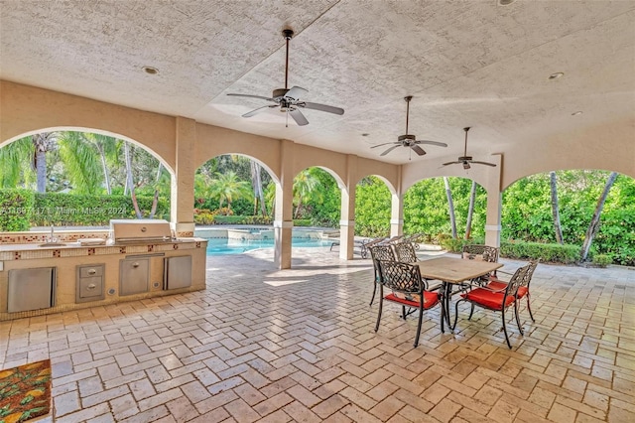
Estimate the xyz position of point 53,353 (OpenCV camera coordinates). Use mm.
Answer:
(-2474, 1332, 2887)

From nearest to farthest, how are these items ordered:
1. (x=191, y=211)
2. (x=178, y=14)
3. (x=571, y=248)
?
(x=178, y=14), (x=191, y=211), (x=571, y=248)

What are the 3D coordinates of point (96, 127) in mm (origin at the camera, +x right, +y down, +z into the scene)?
(-3443, -1308, 4812)

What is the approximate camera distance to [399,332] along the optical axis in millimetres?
3641

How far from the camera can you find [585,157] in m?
6.43

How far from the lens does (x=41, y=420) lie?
78.3 inches

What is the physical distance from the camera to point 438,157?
9.21 m

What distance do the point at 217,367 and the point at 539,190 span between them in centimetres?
1148

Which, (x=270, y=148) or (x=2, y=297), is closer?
(x=2, y=297)

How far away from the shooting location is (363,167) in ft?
30.7

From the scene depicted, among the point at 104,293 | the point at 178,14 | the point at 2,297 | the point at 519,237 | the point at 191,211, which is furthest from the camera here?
the point at 519,237

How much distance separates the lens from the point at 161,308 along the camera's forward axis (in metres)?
4.24

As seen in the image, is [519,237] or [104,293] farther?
[519,237]

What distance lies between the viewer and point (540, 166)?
23.4 feet

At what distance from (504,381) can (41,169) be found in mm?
12847

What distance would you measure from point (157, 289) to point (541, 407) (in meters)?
4.82

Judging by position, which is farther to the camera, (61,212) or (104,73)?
(61,212)

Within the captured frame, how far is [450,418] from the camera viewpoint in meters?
2.13

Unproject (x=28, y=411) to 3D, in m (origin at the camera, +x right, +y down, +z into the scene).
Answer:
(-1.96, 1.36, 2.10)

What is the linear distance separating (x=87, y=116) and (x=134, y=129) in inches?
25.1

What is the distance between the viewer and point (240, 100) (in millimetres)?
4668

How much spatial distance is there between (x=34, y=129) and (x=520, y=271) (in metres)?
6.50

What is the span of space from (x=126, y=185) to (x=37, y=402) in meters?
14.3
